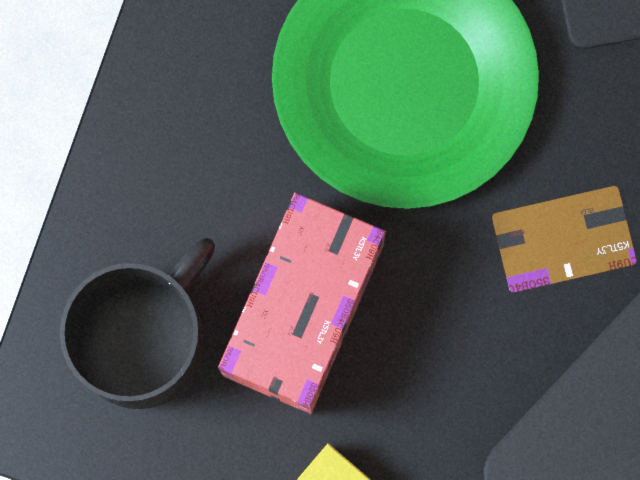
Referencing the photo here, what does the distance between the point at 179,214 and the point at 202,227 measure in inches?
0.69

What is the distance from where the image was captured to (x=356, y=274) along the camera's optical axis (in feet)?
4.731

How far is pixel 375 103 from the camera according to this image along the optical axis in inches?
60.23

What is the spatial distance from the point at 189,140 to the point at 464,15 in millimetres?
201

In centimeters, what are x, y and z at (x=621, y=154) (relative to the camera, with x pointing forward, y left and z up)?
(152.8, -20.0, 5.7)

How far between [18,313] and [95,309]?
51 millimetres

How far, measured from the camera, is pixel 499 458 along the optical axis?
149.2 centimetres

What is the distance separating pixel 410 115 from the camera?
1.529m

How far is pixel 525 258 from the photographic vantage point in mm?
1518

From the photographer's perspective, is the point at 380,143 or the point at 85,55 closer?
the point at 380,143

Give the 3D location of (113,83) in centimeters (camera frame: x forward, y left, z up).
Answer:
(153.7, 13.8, 10.4)

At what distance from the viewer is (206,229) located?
152.3 cm

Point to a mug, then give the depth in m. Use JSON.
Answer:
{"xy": [136, 331], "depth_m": 1.510}

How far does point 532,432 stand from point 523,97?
22.0cm

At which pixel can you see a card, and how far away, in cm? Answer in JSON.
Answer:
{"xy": [564, 239], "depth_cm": 152.0}

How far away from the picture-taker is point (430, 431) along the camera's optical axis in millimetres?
1504

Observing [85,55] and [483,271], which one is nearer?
[483,271]

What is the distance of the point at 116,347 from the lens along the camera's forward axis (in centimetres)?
150.9
